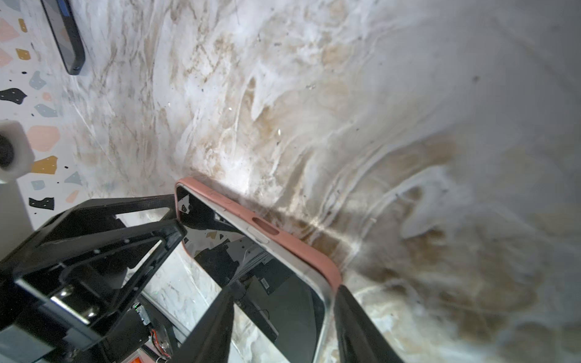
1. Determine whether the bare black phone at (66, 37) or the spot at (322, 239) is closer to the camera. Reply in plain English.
the spot at (322, 239)
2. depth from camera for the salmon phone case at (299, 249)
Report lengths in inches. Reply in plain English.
It's roughly 4.5 inches from the lens.
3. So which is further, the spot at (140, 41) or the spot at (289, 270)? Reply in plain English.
Looks like the spot at (140, 41).
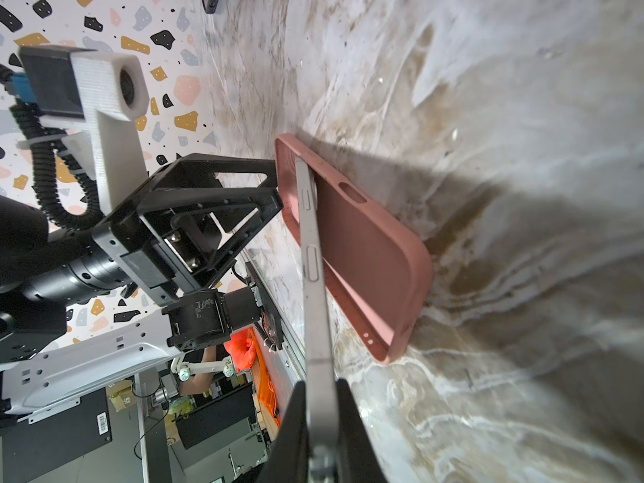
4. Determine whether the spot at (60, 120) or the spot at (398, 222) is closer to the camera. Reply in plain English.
the spot at (398, 222)
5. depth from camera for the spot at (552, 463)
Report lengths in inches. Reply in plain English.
It's roughly 3.2 inches from the lens.
